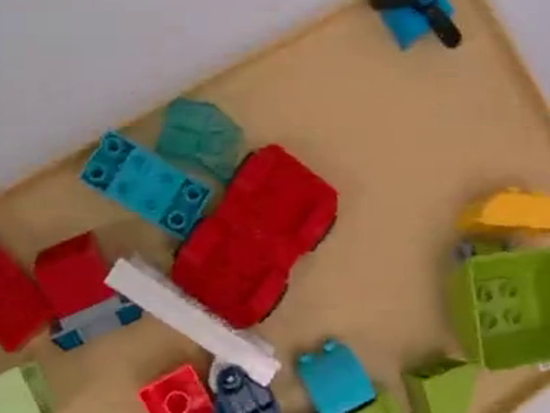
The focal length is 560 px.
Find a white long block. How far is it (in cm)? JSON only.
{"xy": [189, 317], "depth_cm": 28.4}
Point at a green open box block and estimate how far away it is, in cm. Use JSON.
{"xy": [519, 307], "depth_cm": 33.3}
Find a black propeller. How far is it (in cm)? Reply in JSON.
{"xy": [436, 16], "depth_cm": 33.4}
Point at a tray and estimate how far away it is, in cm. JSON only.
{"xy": [394, 134], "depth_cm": 35.3}
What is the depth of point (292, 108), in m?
0.341
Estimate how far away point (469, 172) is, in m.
0.361
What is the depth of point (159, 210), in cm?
30.6
